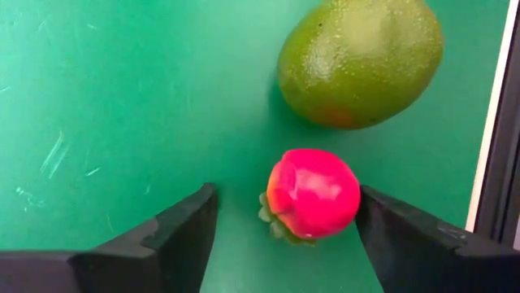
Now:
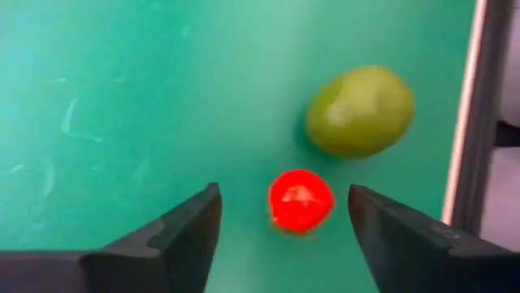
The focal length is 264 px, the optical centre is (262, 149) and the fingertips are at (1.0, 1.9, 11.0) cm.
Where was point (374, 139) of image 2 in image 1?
[380, 96]
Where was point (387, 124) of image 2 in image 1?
[398, 72]
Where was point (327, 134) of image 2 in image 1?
[308, 93]
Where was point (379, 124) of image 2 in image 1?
[386, 72]
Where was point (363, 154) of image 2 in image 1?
[366, 120]
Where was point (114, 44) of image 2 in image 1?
out of view
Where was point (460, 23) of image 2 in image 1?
out of view
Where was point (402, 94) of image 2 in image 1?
[424, 20]
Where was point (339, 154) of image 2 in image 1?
[329, 122]
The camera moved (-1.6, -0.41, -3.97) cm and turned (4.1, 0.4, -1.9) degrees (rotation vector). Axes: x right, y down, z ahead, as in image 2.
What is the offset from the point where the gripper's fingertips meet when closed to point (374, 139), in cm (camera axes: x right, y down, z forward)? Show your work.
Match in image 1: (380, 96)
Lens distortion: small
Corrected for the turn = (380, 96) rotated by (-4.1, -0.4, 1.9) degrees = (378, 119)
Parallax in y = 119 - 139 = -20 px
Pixels from centre = 119 - 149 = -30 px
Depth = (focal length * move down - pixels from centre * move ahead) / parallax = (264 * (-0.41) - (-30) * (-3.97)) / (-20) = (-108.24 - 119.1) / (-20) = -227.34 / (-20) = 11.4 cm
Right of the camera = (x - centre x) * depth / focal length = (374 - 262) * 11.4 / 264 = 4.8 cm
Down from the camera = (y - centre y) * depth / focal length = (139 - 149) * 11.4 / 264 = -0.4 cm
From the fingertips = (right, down, depth) - fingertips = (4.8, -0.4, 11.4) - (1.0, 1.9, 11.0) = (3.8, -2.3, 0.4) cm
Is that point where the fingertips would close? no
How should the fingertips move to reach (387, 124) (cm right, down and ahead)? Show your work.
Match in image 1: (398, 72)
Lens distortion: small
Corrected for the turn = (398, 72) rotated by (-4.1, -0.4, 1.9) degrees = (395, 97)
Parallax in y = 97 - 124 = -27 px
Pixels from centre = 97 - 149 = -52 px
Depth = (focal length * move down - pixels from centre * move ahead) / parallax = (264 * (-0.41) - (-52) * (-3.97)) / (-27) = (-108.24 - 206.44) / (-27) = -314.68 / (-27) = 11.7 cm
Right of the camera = (x - centre x) * depth / focal length = (387 - 262) * 11.7 / 264 = 5.5 cm
Down from the camera = (y - centre y) * depth / focal length = (124 - 149) * 11.7 / 264 = -1.1 cm
From the fingertips = (right, down, depth) - fingertips = (5.5, -1.1, 11.7) - (1.0, 1.9, 11.0) = (4.5, -3.0, 0.7) cm
Is that point where the fingertips would close? no
